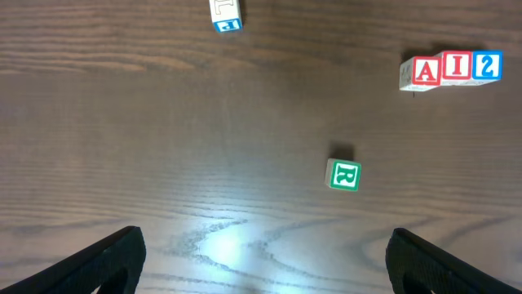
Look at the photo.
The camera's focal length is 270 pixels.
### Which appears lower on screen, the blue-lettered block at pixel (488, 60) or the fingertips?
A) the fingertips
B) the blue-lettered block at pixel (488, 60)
A

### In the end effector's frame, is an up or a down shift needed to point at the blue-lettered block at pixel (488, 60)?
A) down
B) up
B

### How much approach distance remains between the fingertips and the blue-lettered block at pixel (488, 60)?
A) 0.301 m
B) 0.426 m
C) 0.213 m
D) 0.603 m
C

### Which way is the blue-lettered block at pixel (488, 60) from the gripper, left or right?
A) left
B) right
B

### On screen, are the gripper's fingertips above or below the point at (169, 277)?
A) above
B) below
A

